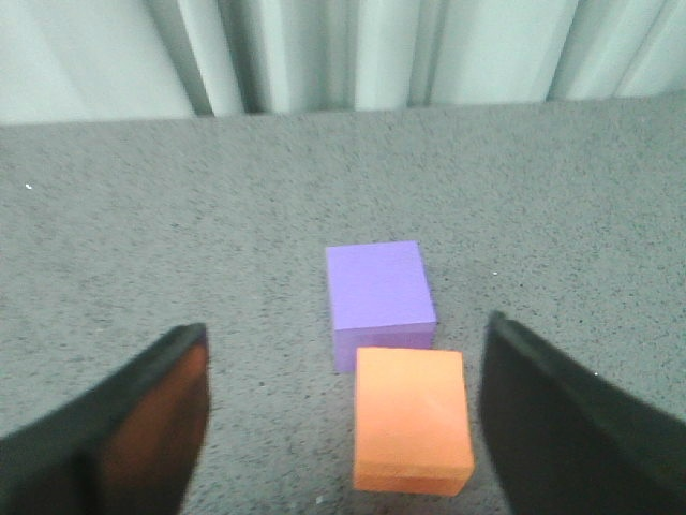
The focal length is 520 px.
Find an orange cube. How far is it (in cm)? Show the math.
Position in the image: (413, 440)
Edge pixels: (356, 420), (467, 422)
Span in pixels = √((467 − 356)² + (422 − 420)²) = 111 px
True span ≈ 5.7 cm
Distance = focal length × true span / span in pixels = 520 × 5.7 / 111 = 26.7 cm
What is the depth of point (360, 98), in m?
0.524
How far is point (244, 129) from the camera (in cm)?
50.3
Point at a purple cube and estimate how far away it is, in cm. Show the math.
Position in the image: (382, 308)
Edge pixels: (331, 310), (431, 301)
Span in pixels = √((431 − 331)² + (310 − 301)²) = 100 px
True span ≈ 6.0 cm
Distance = focal length × true span / span in pixels = 520 × 6.0 / 100 = 31.2 cm
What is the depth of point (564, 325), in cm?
37.2
